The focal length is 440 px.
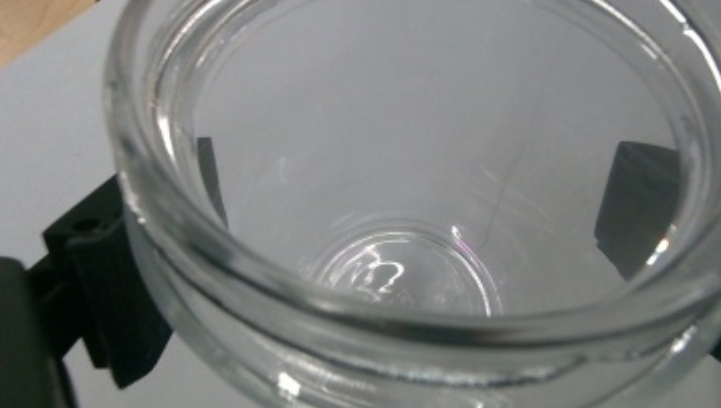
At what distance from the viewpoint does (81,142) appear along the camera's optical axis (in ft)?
0.789

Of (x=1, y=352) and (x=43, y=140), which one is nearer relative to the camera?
(x=1, y=352)

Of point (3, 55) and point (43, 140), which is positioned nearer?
point (43, 140)

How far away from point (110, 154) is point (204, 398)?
139 millimetres

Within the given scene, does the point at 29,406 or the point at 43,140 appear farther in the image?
the point at 43,140

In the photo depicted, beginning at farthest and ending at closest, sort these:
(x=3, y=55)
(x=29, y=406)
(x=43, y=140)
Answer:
(x=3, y=55) → (x=43, y=140) → (x=29, y=406)

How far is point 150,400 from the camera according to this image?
17.3 centimetres

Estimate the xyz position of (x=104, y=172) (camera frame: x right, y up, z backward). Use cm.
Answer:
(-13.1, 1.6, -23.1)

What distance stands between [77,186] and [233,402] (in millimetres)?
136

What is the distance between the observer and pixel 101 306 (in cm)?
7.4

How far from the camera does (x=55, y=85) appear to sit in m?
0.262

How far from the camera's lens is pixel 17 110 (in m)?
0.252

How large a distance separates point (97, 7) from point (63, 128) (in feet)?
0.357

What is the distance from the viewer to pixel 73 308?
2.96 inches

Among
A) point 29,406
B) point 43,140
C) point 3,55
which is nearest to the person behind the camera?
point 29,406

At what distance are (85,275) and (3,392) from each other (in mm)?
22

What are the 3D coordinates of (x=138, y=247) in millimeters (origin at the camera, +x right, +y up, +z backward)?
(-38, -7, -77)

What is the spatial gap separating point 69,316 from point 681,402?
198 millimetres

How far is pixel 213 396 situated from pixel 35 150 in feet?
0.543

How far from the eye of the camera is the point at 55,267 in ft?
0.248

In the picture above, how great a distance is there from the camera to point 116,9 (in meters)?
0.302

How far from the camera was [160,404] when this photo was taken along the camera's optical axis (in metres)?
0.172

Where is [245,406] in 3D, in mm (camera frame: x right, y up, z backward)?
(-44, -78, -171)
